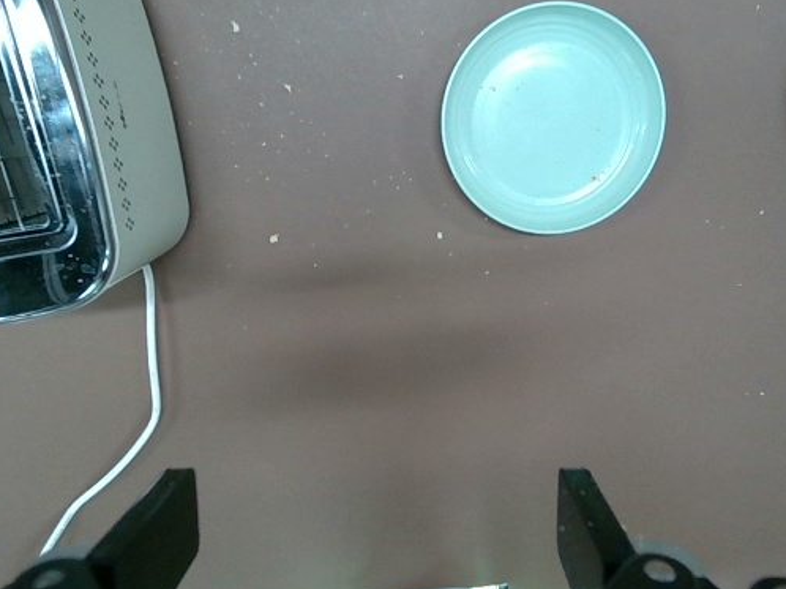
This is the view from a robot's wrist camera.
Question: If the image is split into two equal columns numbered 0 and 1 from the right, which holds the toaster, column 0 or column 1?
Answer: Column 1.

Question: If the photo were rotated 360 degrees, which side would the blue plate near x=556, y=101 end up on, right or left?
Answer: Right.

